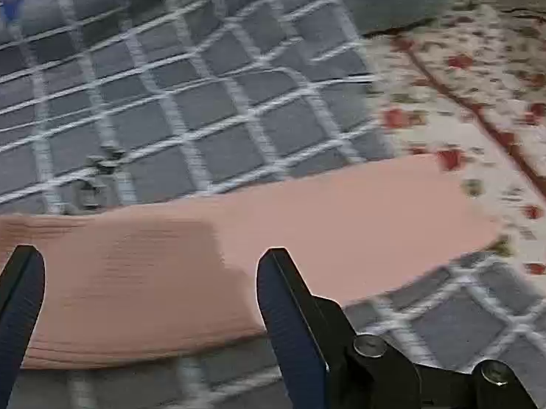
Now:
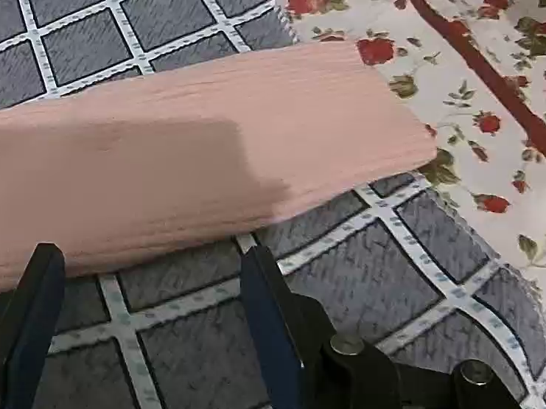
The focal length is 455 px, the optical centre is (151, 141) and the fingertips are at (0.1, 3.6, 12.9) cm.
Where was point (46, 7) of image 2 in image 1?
[190, 114]
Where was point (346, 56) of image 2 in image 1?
[431, 166]
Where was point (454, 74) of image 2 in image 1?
[506, 175]
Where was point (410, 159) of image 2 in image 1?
[478, 242]
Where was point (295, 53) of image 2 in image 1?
[397, 164]
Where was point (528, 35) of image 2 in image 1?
out of view
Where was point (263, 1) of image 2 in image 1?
[368, 119]
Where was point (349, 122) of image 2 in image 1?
[437, 217]
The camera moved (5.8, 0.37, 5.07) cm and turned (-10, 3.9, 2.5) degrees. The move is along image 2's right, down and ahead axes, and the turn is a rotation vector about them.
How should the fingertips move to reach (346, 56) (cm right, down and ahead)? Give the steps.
Same point in image 1: (431, 166)
Lens distortion: too large to triangulate
Depth ≈ 17.7 cm
Right of the camera ≈ 8.2 cm
Down from the camera ≈ -3.6 cm
Offset = (right, down, depth) − fingertips = (8.2, -3.6, 17.7) − (0.1, 3.6, 12.9) = (8.1, -7.2, 4.8) cm
Between the fingers? no
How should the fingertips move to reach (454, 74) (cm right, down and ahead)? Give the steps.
Same point in image 1: (506, 175)
Lens distortion: too large to triangulate
Depth ≈ 16.2 cm
Right of the camera ≈ 13.0 cm
Down from the camera ≈ -2.9 cm
Offset = (right, down, depth) − fingertips = (13.0, -2.9, 16.2) − (0.1, 3.6, 12.9) = (12.9, -6.5, 3.3) cm
Between the fingers? no
